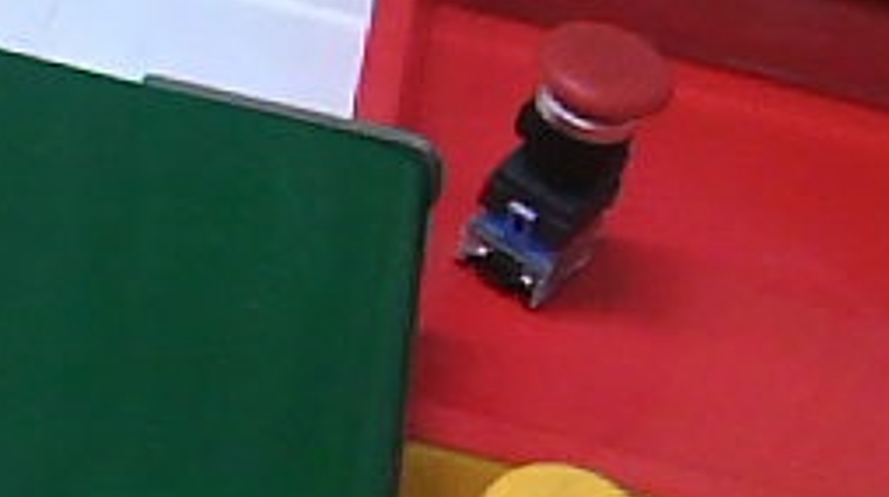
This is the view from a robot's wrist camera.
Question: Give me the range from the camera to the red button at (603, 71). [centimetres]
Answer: About 45.9 centimetres

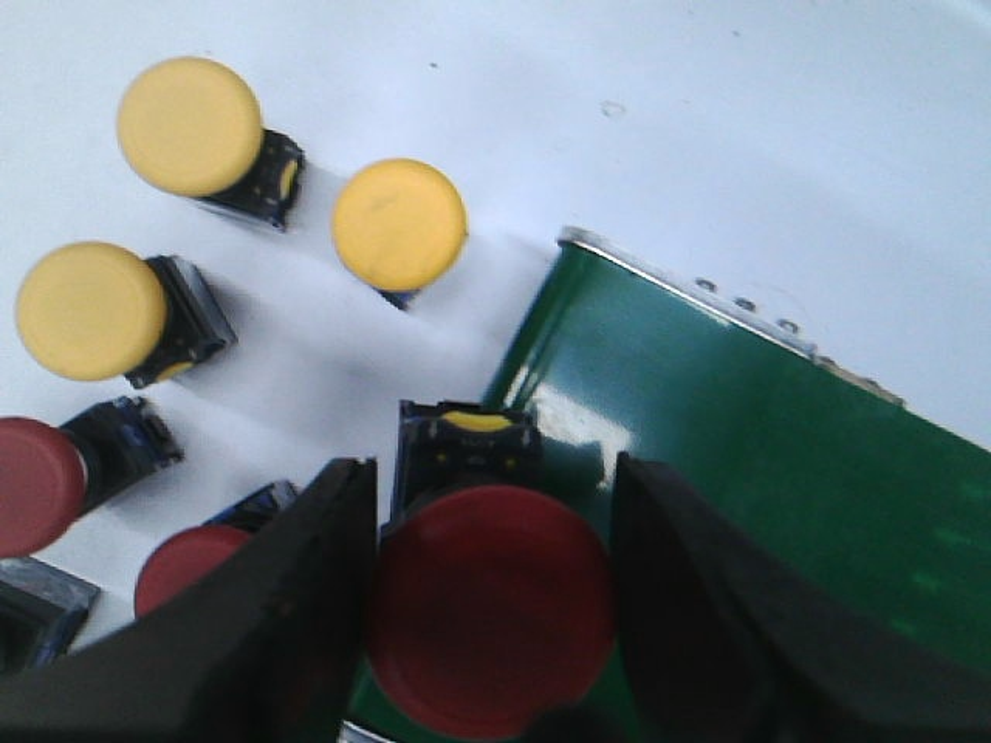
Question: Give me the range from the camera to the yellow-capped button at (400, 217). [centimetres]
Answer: About 21.6 centimetres

